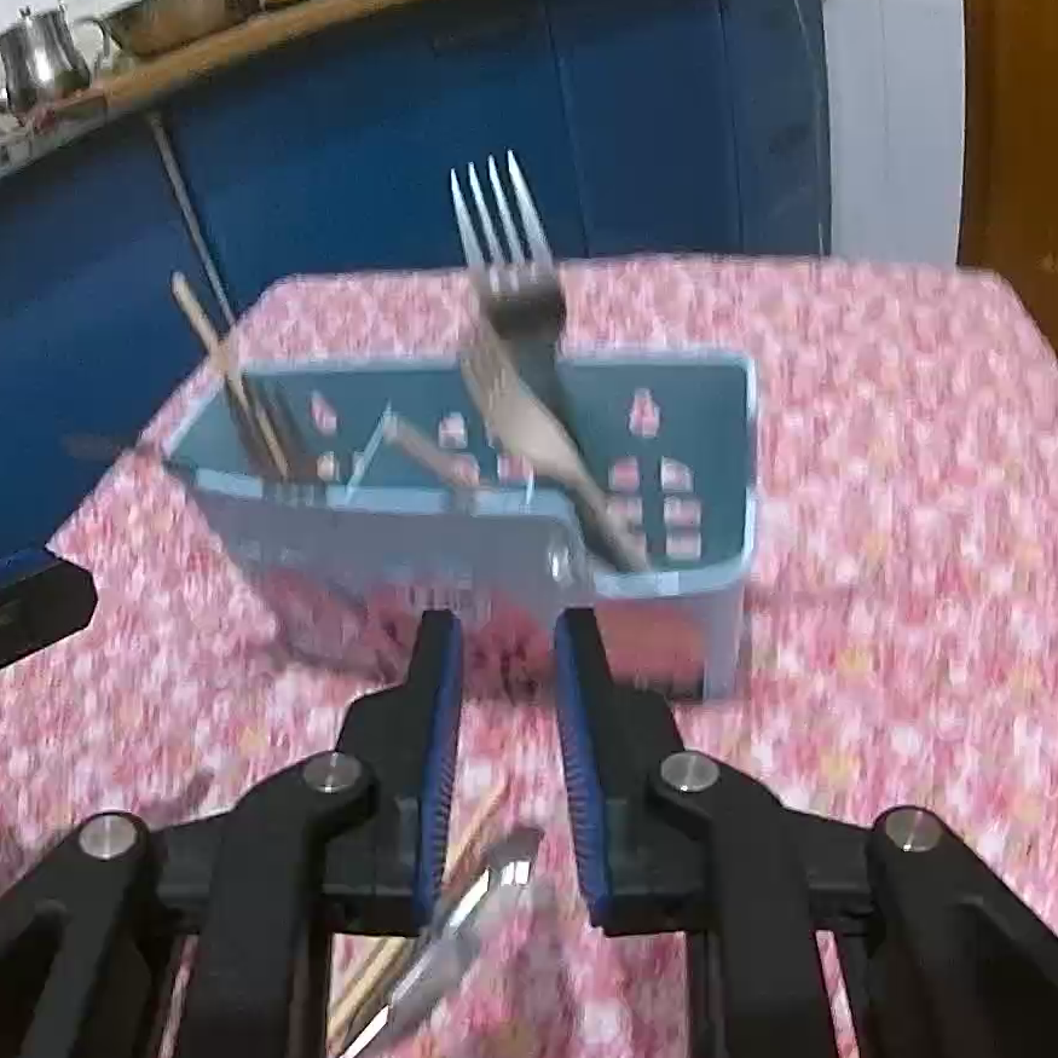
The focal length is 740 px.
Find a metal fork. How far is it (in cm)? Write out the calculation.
Location: (515, 300)
Endpoints: (480, 308), (560, 285)
Size in the image = √((560 − 480)² + (308 − 285)²) = 83 px
Actual size ≈ 2.5 cm
Depth = focal length × actual size ÷ size in the image = 740 × 2.5 ÷ 83 = 22.3 cm
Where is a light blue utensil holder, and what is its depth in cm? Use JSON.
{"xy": [354, 556], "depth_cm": 22.5}
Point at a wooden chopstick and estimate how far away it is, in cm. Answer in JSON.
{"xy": [388, 949], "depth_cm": 19.1}
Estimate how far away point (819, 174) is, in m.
1.317
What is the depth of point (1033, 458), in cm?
28.9
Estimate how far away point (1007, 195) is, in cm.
106.7
